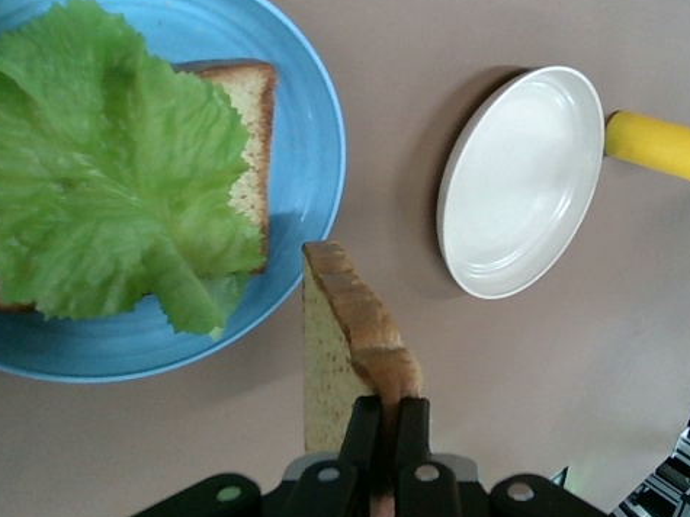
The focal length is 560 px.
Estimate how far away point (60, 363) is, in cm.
25.7
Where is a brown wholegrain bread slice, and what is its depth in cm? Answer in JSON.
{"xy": [358, 356], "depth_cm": 16.0}
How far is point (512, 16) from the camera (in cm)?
41.4
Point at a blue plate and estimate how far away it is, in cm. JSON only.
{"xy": [193, 13], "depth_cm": 25.7}
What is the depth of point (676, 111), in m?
0.656
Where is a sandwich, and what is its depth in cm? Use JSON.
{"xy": [112, 170], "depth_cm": 23.2}
